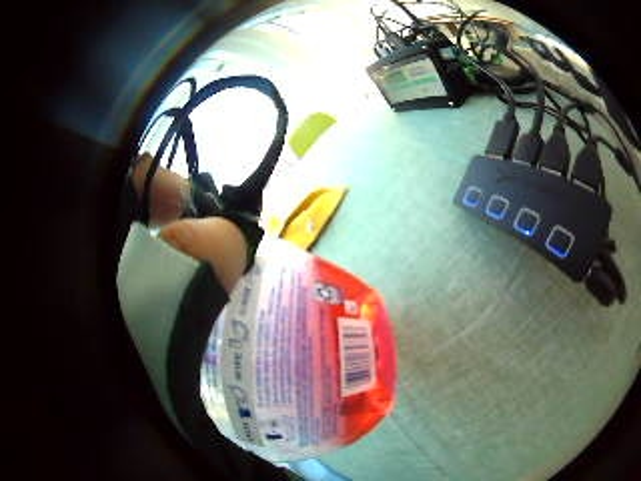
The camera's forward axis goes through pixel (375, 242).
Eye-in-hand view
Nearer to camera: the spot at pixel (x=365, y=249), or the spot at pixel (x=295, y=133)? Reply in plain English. The spot at pixel (x=365, y=249) is closest.
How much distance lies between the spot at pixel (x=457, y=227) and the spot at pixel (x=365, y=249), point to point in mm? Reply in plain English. ~85 mm
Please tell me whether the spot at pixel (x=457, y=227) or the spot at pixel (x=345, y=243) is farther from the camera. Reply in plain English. The spot at pixel (x=345, y=243) is more distant.
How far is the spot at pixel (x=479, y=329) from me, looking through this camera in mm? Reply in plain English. Its depth is about 75 mm.
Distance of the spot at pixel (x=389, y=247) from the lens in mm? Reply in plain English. 140 mm.
